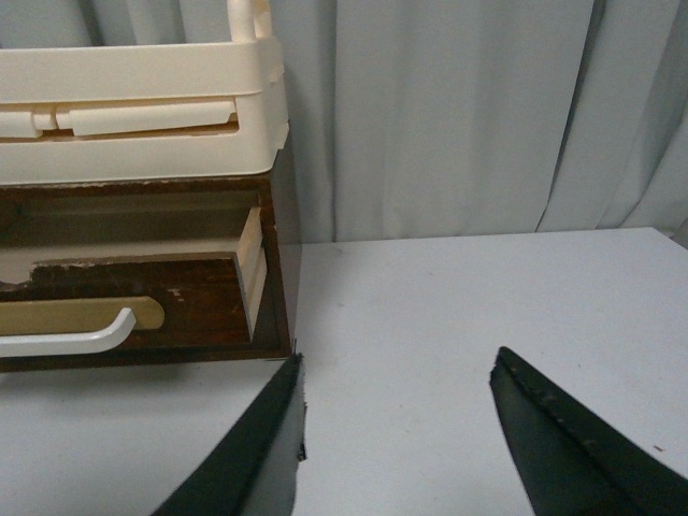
In this picture, how far from the camera is the surface at <369, 175>? 0.634m.
The surface at <364, 58> — depth? 0.534m.
Length of the straight line joining the surface at <94, 33> and the surface at <62, 266>? 0.395m.
Pick the nearer of the surface at <62, 266> and the surface at <577, 128>. The surface at <62, 266>.
distance camera the surface at <432, 323> 0.527m.
Which is further into the scene, the surface at <638, 125> or the surface at <94, 33>? The surface at <638, 125>.
How far apart, point to point, are the surface at <432, 323> and the surface at <364, 58>? 0.341m.
